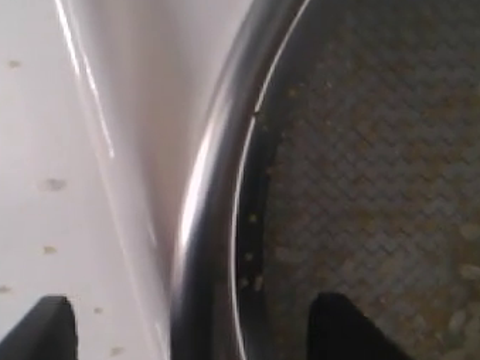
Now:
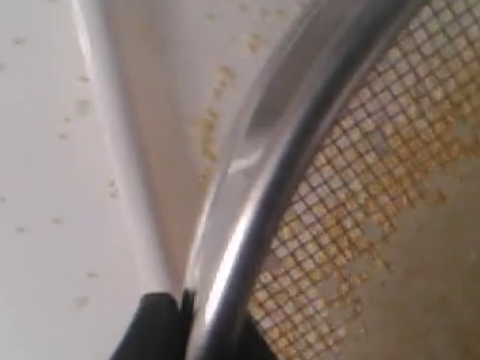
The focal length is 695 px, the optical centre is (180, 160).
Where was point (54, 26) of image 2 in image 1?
[182, 100]
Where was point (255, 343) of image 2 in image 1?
on the gripper
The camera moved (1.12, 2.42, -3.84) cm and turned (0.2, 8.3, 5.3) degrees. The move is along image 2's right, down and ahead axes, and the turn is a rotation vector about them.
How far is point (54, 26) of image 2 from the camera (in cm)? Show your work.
Same point in image 1: (182, 100)
Lens distortion: small
Without the rotation = (182, 100) rotated by (-0.2, -8.3, -5.3) degrees = (75, 107)
Parallax in y = 107 - 26 = 81 px
Pixels from centre = 107 - 160 = -53 px
Depth = (focal length × move down - pixels from centre × move ahead) / parallax = (695 × 2.42 - (-53) × (-3.84)) / 81 = (1681.9 - 203.52) / 81 = 1478.38 / 81 = 18.3 cm
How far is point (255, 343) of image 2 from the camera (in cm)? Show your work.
Same point in image 1: it moves with the camera, so can't triangulate
Estimated depth ≈ 9.7 cm
